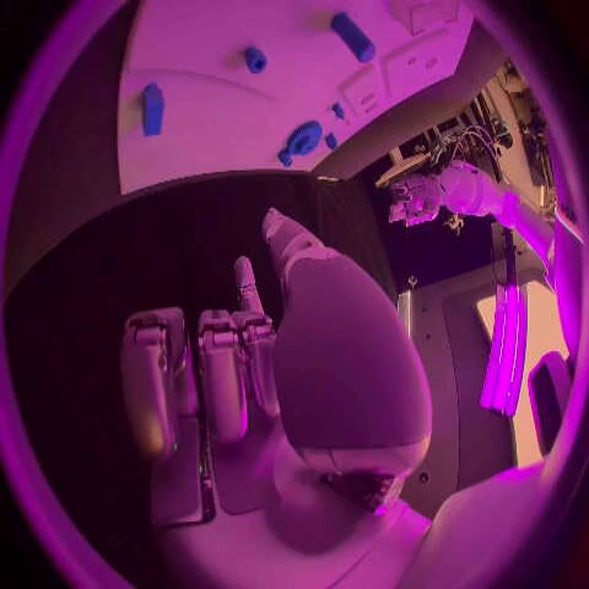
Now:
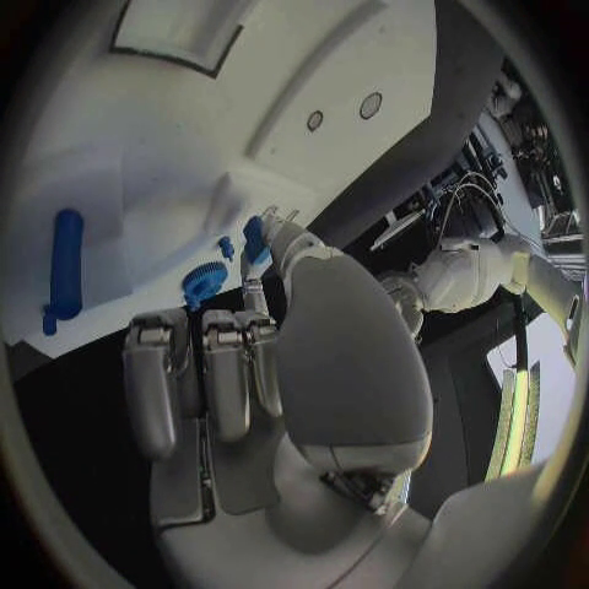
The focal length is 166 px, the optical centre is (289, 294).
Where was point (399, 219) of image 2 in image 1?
[405, 158]
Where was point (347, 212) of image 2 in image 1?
[386, 126]
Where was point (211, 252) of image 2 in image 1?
[323, 114]
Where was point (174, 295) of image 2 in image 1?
[275, 147]
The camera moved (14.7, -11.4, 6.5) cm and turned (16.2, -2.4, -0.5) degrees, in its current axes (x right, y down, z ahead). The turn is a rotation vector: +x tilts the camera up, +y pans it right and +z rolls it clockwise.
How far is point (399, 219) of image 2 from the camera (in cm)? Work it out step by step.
In image 1: (405, 158)
Lens distortion: too large to triangulate
Depth: about 127.2 cm
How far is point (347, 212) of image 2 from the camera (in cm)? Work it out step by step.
In image 1: (386, 126)
Lens distortion: too large to triangulate
Depth: about 29.9 cm
